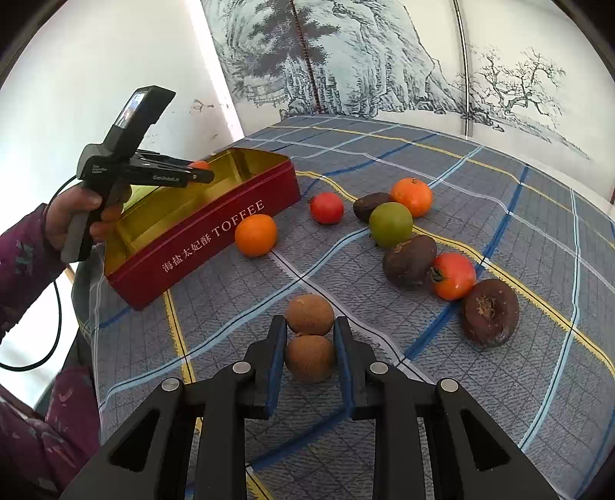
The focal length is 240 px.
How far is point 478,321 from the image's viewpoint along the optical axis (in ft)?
0.351

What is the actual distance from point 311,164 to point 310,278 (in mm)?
223

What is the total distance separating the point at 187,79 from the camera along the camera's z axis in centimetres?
76.2

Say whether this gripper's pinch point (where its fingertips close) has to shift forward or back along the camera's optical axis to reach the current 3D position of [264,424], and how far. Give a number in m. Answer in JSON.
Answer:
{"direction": "back", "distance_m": 0.020}

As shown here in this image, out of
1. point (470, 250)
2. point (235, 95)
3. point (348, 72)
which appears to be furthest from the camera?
point (235, 95)

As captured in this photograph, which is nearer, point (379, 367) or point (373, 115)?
point (379, 367)

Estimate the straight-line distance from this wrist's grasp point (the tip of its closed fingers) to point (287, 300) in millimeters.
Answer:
46

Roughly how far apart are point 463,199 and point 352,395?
0.248 metres

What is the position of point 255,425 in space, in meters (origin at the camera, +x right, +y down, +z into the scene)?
(-0.030, 0.094, 0.109)

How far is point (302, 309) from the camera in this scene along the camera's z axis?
0.386 feet

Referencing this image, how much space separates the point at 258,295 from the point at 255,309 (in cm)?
1.3

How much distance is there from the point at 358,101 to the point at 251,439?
2.655 feet

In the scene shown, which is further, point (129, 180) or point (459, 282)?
point (129, 180)

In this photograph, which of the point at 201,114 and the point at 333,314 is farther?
the point at 201,114

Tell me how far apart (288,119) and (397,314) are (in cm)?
77.4

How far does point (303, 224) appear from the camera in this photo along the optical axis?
23.4cm

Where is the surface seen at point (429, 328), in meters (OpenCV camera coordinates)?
(0.077, 0.043, 0.131)

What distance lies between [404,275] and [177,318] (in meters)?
0.183

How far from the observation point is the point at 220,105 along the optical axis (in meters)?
0.953

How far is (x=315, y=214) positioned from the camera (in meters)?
0.217

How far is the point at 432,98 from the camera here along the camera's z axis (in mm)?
466

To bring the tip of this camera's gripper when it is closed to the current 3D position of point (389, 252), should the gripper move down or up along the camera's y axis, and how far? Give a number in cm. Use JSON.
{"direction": "up", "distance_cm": 4.2}

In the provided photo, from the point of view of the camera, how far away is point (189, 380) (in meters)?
0.134

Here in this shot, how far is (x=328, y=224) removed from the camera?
8.90 inches

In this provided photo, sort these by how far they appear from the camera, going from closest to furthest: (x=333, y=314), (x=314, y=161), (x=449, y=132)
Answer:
(x=333, y=314) → (x=314, y=161) → (x=449, y=132)

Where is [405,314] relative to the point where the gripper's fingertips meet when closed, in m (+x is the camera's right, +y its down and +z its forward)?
(0.062, -0.001, 0.014)

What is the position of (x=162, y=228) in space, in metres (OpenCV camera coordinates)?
(-0.219, -0.048, 0.307)
